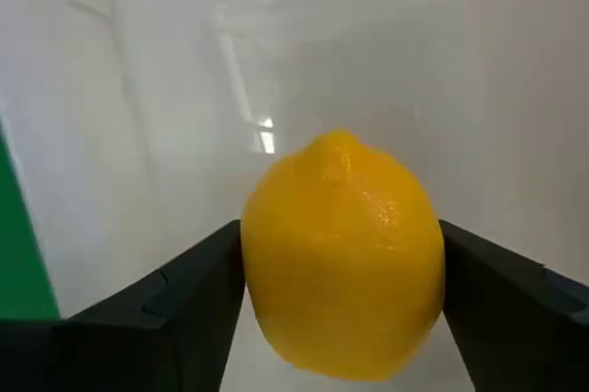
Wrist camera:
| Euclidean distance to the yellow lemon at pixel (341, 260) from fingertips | 34 mm |
